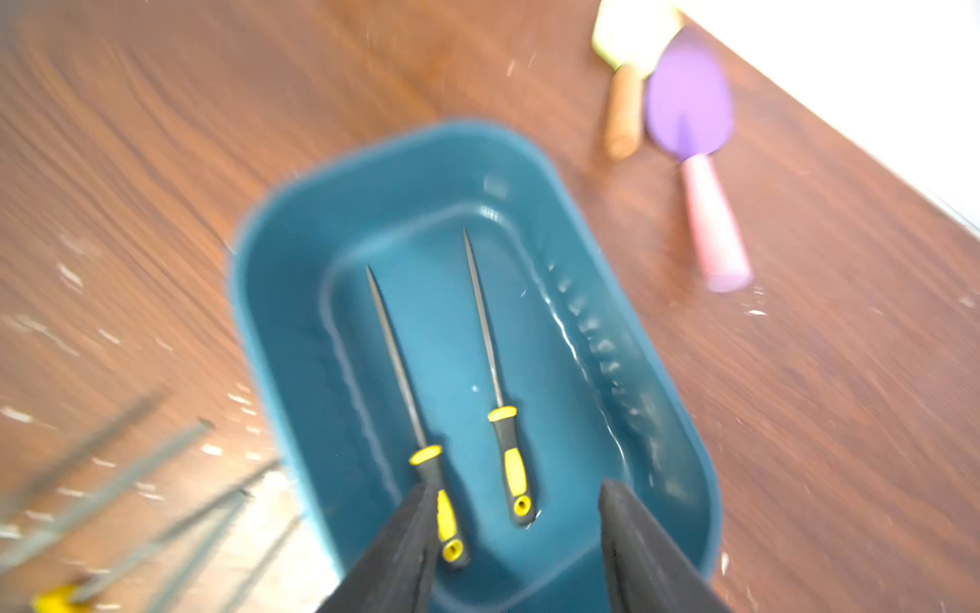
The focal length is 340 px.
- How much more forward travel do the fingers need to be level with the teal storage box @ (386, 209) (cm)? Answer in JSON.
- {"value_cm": 15.1}
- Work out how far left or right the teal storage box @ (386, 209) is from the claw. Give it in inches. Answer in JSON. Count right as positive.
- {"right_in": -2.9}
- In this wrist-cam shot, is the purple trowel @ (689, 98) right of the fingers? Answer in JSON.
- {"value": true}
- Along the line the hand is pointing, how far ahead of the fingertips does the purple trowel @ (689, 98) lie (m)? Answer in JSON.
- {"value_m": 0.290}
